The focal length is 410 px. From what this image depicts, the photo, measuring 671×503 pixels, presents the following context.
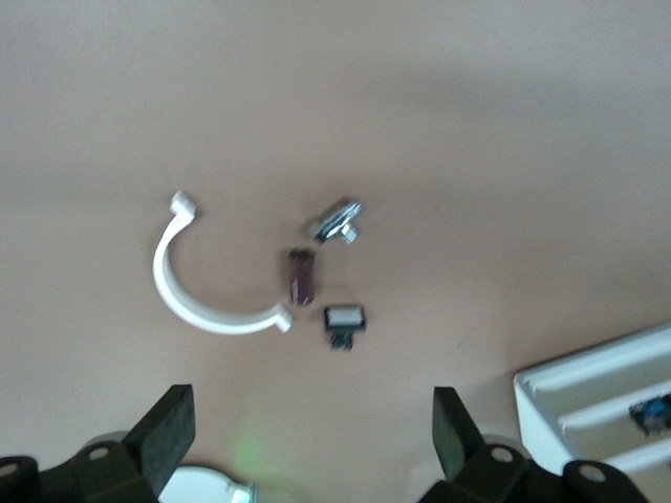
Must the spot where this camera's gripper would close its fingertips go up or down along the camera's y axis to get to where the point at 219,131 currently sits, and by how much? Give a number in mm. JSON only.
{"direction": "up", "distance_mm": 184}

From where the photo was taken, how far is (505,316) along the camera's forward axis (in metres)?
0.553

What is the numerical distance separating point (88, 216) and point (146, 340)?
0.169m

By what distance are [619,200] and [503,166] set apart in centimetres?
16.4

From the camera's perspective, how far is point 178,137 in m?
0.395

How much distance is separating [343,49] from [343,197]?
5.71 inches

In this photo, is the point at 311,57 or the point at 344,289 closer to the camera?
the point at 311,57

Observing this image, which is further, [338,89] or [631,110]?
[631,110]

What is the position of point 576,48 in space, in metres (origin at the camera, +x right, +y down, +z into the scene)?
(0.235, -0.205, 0.398)

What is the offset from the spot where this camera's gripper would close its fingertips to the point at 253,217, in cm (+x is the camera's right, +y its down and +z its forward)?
(-8.3, -10.4, 27.9)

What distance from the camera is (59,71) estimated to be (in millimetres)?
357

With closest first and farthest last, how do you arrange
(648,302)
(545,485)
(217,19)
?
1. (545,485)
2. (217,19)
3. (648,302)

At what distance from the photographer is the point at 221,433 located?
1.959 feet

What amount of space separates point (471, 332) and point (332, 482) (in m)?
0.361

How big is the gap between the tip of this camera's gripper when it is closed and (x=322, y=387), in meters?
0.429

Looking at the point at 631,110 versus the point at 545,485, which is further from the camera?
the point at 631,110

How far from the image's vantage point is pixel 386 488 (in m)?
0.710

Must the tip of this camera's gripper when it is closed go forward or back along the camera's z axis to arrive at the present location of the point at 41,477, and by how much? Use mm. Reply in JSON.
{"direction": "back", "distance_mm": 62}

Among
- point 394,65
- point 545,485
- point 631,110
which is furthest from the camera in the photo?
point 631,110

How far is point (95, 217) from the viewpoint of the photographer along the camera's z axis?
0.423m

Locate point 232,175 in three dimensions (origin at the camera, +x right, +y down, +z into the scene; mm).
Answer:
(-110, -83, 418)

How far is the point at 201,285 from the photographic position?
47.6 cm

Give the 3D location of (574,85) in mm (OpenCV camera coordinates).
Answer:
(242, -176, 414)

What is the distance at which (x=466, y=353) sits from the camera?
577 mm

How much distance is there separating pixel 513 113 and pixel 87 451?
0.447 m

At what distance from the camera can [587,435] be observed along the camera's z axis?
0.534 metres

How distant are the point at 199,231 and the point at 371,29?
266mm
